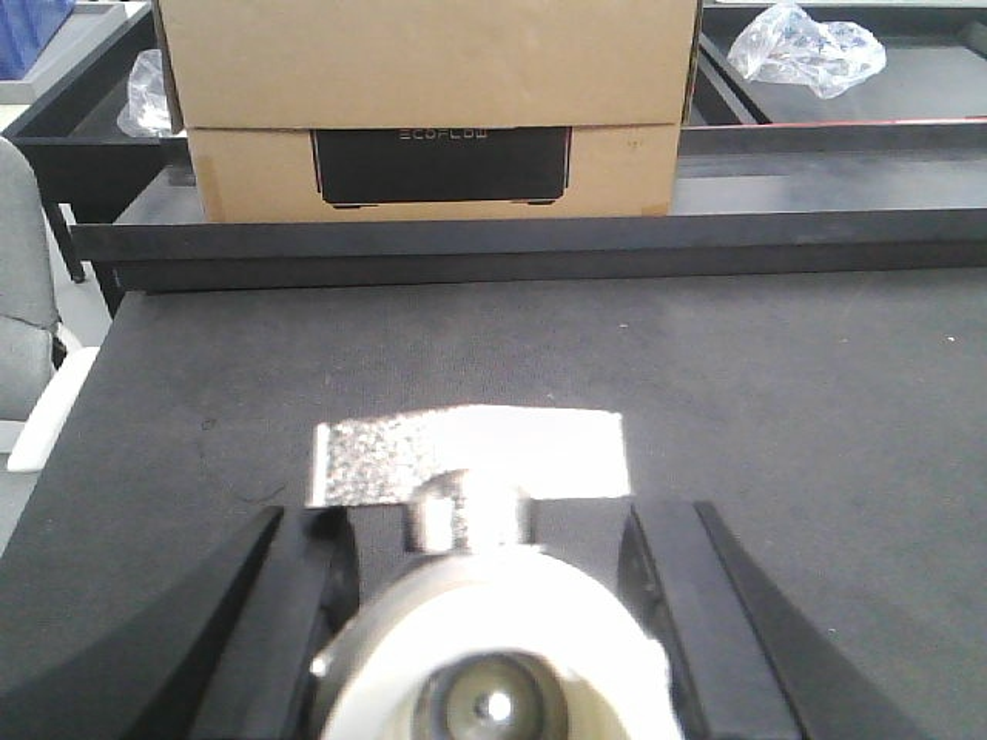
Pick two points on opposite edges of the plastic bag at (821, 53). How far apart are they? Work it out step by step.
Actual size ≈ 22.2 cm
Edges: (741, 33), (882, 69)
Size in pixels = √((882 - 741)² + (69 - 33)²) = 146 px
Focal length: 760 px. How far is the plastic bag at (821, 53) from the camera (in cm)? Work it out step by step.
Depth = focal length · actual size / size in pixels = 760 · 22.2 / 146 = 115.6 cm
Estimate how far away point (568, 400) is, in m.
0.66
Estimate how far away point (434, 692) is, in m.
0.09
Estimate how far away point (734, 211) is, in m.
0.79
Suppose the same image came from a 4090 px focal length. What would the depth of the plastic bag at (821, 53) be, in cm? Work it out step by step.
Depth = focal length · actual size / size in pixels = 4090 · 22.2 / 146 = 621.9 cm
